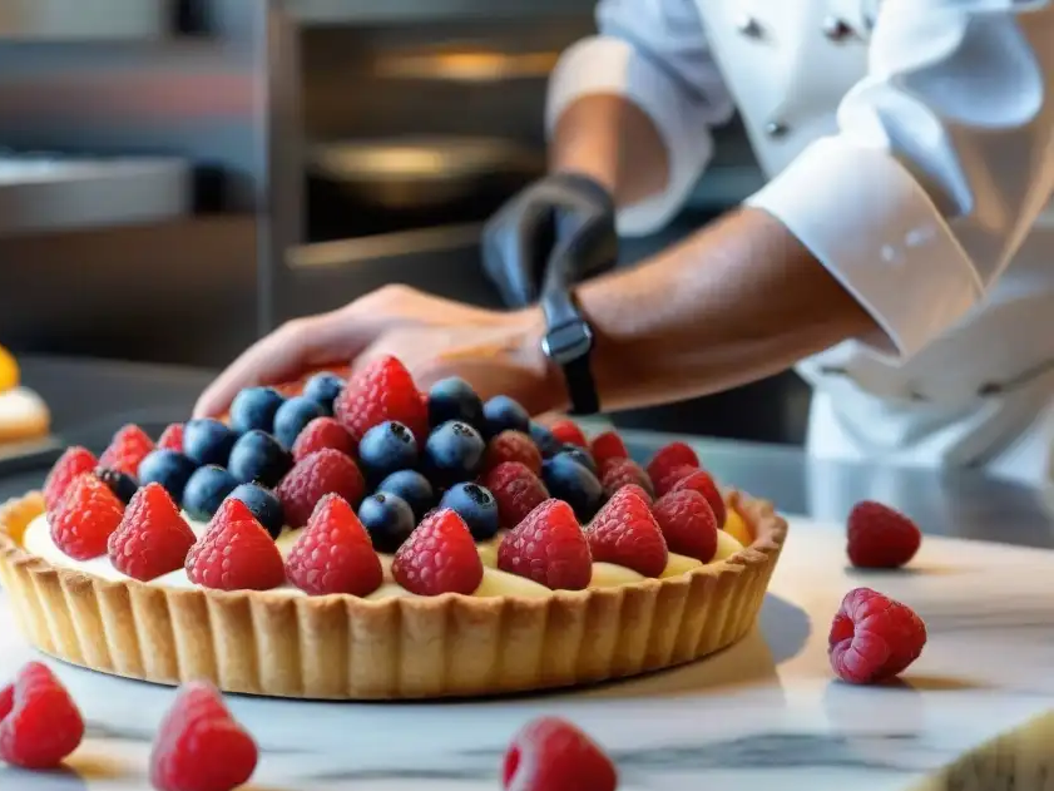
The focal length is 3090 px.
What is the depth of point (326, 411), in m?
0.924
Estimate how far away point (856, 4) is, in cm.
114.5
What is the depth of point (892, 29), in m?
1.005
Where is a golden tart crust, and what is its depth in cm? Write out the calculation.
Position in the image: (384, 627)
Edges: (19, 621), (750, 627)
Size in the image = √((750 − 19)² + (627 − 621)²) = 731 px
True size ≈ 20.0 cm
Distance = focal length × true size ÷ size in the image = 3090 × 20.0 ÷ 731 = 84.5 cm
